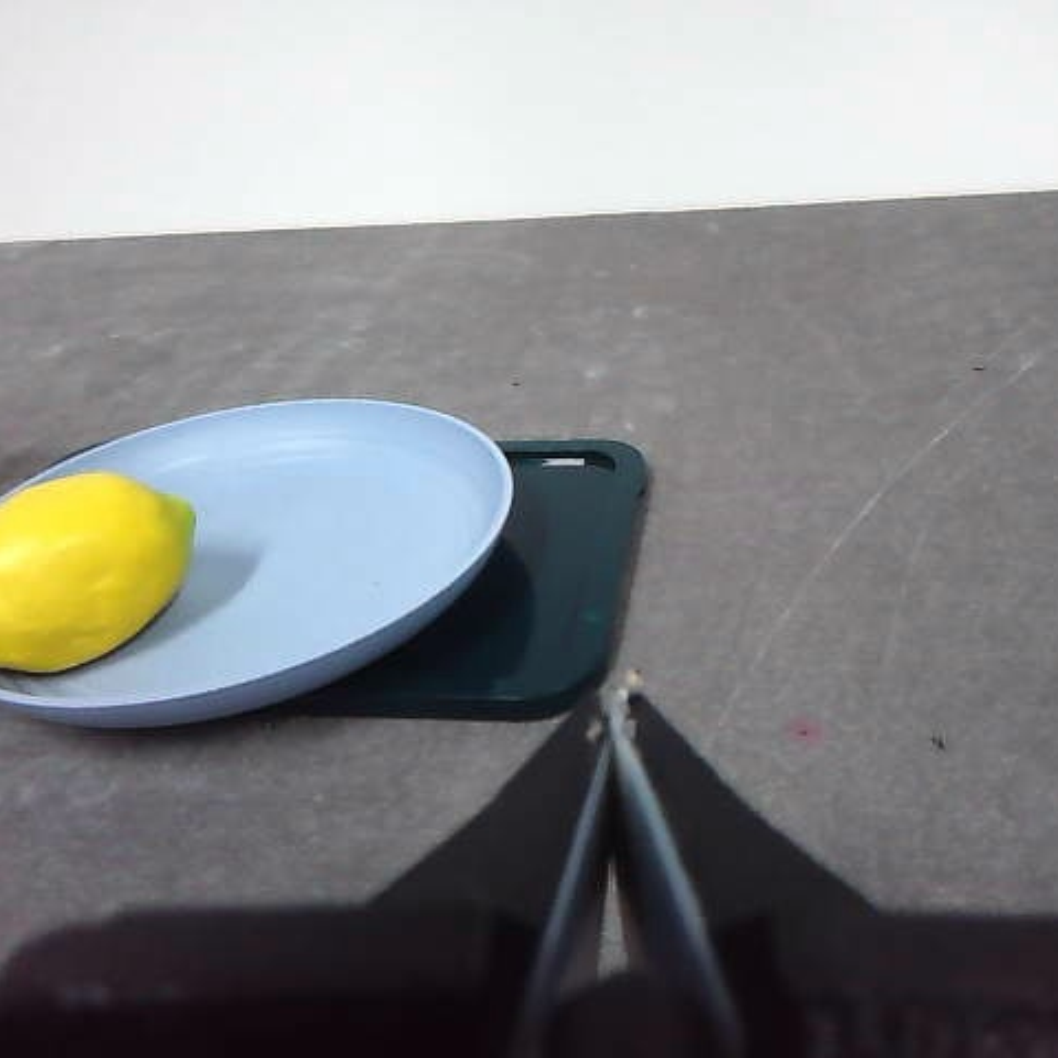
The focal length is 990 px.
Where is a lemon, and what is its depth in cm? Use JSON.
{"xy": [60, 569], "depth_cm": 30.1}
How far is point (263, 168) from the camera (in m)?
0.75
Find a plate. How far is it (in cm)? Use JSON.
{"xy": [364, 519], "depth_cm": 38.9}
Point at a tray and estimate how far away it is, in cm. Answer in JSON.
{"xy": [552, 598], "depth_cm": 34.4}
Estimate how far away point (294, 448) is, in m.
0.43
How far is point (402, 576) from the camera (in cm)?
35.4
